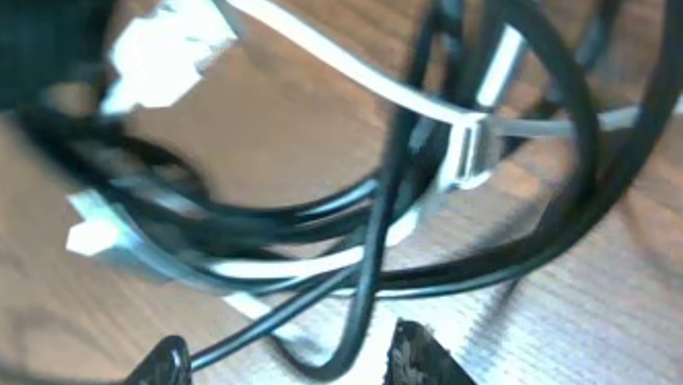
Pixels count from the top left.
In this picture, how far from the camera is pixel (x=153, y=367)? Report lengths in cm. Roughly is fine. 8cm or so.
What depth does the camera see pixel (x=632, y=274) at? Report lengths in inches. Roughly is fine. 10in, roughly.
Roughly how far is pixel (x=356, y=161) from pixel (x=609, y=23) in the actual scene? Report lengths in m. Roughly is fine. That's roughly 0.12m.
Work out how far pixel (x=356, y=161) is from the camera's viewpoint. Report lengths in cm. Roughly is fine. Roughly 31cm from the viewpoint.
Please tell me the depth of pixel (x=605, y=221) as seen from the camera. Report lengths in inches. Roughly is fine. Somewhere near 10in.
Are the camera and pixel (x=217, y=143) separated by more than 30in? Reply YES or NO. NO
